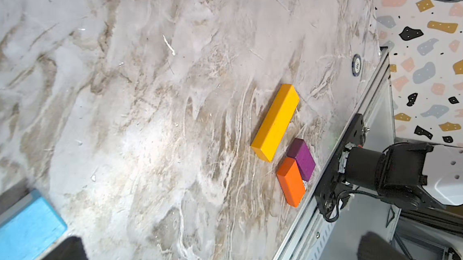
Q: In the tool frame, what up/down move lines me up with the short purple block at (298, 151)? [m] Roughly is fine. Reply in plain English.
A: The up/down move of the end effector in its own frame that lines it up with the short purple block at (298, 151) is 0.14 m down.
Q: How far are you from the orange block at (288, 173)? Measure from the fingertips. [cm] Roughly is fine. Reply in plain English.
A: Straight-line range from the fingertips to the orange block at (288, 173): 27 cm.
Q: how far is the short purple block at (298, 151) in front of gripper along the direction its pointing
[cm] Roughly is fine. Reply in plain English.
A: The axial distance from the jaws to the short purple block at (298, 151) is 23 cm.
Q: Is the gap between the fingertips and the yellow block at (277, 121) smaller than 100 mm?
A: no
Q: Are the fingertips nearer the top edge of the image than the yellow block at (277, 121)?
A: No.
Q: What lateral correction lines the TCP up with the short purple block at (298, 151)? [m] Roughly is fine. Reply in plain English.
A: Centering the tool tip on the short purple block at (298, 151) calls for a sideways translation of 0.10 m right.
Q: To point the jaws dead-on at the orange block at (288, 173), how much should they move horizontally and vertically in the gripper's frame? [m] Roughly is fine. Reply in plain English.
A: To center the orange block at (288, 173) on the tool axis, the gripper moves 0.09 m right and 0.16 m down.
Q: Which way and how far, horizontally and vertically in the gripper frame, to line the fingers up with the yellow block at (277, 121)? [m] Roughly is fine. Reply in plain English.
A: The alignment correction needed for the yellow block at (277, 121) in the gripper's frame is 0.07 m right and 0.09 m down.
